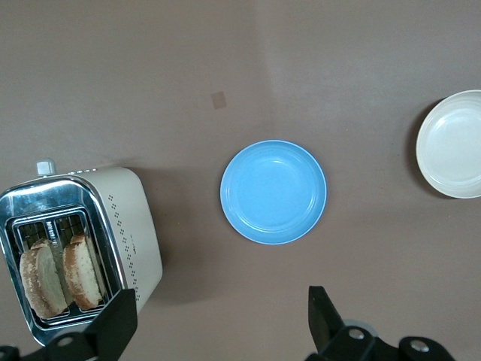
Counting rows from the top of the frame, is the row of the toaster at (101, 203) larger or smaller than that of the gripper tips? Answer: Smaller.
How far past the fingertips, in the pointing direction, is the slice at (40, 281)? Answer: 0.193 m.
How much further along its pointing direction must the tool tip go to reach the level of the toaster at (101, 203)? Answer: 0.235 m.
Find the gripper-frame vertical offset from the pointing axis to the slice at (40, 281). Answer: Down 0.078 m.
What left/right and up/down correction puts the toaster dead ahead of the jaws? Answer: Left 0.185 m; up 0.015 m.
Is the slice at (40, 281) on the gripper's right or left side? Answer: Left.
